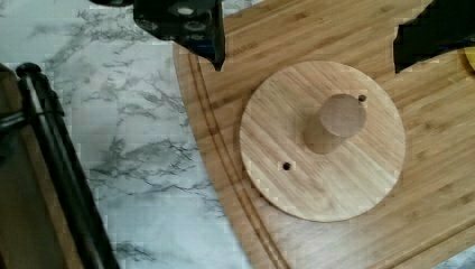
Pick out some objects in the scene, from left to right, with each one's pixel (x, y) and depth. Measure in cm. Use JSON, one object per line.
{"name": "black metal rod", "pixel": [17, 120], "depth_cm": 25.9}
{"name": "black metal rod", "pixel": [42, 105], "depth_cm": 26.2}
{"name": "round wooden lid", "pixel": [347, 182], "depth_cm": 29.0}
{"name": "wooden cutting board", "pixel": [428, 219], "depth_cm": 30.8}

